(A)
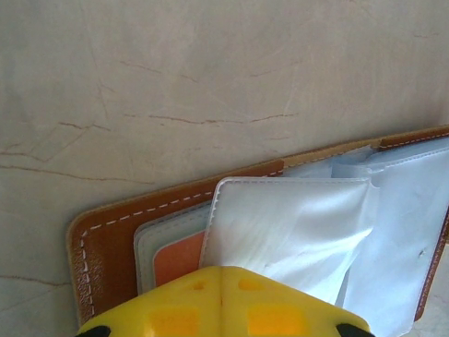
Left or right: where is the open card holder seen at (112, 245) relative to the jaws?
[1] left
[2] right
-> [1]
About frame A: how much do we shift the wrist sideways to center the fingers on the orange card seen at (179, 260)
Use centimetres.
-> 1.0 centimeters left
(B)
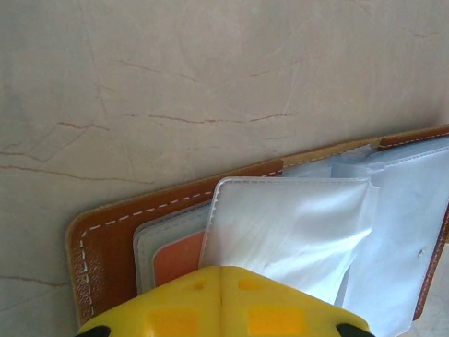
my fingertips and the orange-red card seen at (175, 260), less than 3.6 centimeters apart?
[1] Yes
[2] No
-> [1]
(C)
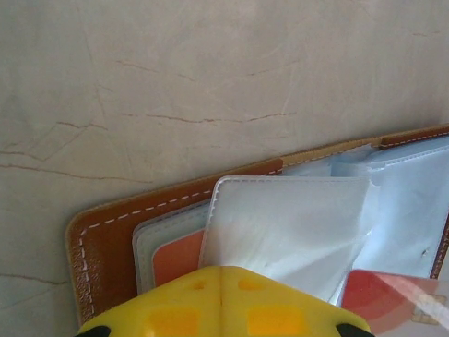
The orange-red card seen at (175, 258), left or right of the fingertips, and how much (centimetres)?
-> 1.0 centimeters left
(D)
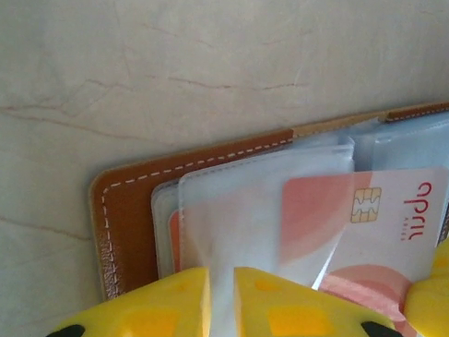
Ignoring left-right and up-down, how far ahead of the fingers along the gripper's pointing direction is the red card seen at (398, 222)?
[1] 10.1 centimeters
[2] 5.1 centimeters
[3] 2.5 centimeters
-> [3]
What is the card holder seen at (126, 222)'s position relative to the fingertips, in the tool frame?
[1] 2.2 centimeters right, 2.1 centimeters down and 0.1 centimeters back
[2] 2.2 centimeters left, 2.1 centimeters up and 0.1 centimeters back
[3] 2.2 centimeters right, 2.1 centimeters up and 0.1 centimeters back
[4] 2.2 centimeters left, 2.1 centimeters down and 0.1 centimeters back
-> [2]
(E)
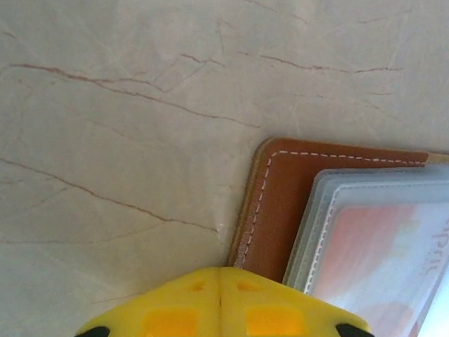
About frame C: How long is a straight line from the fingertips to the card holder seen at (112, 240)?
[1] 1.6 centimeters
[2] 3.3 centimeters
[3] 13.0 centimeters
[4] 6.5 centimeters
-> [2]
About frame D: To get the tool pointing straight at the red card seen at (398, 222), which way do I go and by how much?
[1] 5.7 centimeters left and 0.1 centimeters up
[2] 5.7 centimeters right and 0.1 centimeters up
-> [2]
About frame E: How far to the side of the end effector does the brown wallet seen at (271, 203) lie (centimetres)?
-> 1.2 centimeters right
